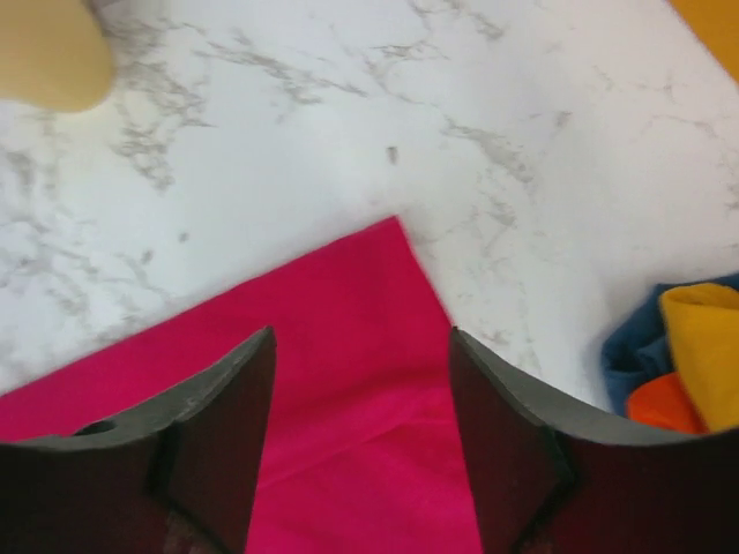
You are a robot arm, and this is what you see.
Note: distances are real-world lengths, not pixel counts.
[request] Between the spot at pixel 435,282 and the spot at pixel 626,107, how far is it?
[reply] Straight line: 16.8 cm.
[request] Kindly provide the distance between the spot at pixel 606,136 and the spot at pixel 218,60.
[reply] Looks like 25.7 cm.
[request] Guess how far the spot at pixel 351,413 is from the lens.
[reply] About 25.6 cm.
[request] Estimate depth: the spot at pixel 606,136.
[reply] It's 28.6 cm away.
[request] nearer the camera? the spot at pixel 178,444 or the spot at pixel 218,60
[reply] The spot at pixel 178,444, I think.
[request] Between the spot at pixel 351,413 and the spot at pixel 424,403, what's the distance?
[reply] Roughly 4.2 cm in a straight line.
